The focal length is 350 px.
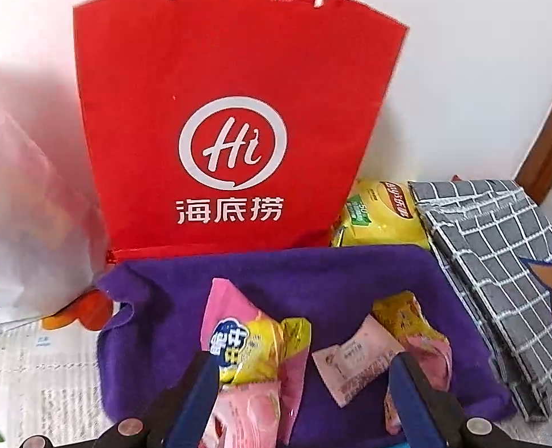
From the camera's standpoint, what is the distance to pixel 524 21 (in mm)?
334

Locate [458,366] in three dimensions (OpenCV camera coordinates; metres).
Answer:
(0.179, 0.136, 0.288)

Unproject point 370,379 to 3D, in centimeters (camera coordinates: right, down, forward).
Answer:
(8.2, 13.6, 27.5)

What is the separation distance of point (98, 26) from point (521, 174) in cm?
70.0

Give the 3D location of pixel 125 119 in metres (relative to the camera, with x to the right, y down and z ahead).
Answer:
(-0.107, -0.076, 0.224)

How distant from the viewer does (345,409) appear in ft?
0.860

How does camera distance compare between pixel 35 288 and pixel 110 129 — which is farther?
pixel 35 288

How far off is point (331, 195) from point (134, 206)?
0.574 feet

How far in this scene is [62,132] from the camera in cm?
30.0

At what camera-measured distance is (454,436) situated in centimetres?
6.2

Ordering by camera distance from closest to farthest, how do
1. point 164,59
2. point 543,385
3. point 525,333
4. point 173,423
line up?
1. point 173,423
2. point 164,59
3. point 543,385
4. point 525,333

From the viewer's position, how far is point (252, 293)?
34.1cm

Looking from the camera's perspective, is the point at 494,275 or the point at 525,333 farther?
the point at 494,275

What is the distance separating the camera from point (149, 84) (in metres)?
0.212

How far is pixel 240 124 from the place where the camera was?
0.832 feet

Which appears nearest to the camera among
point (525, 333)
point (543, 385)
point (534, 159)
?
point (543, 385)

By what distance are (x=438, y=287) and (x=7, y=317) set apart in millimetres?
448

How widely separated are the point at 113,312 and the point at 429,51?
1.495ft

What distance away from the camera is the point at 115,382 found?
0.224 metres

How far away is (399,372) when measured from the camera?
0.098 meters

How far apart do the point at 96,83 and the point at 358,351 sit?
0.296 m

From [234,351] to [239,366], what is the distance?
12 mm

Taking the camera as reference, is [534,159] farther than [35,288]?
Yes
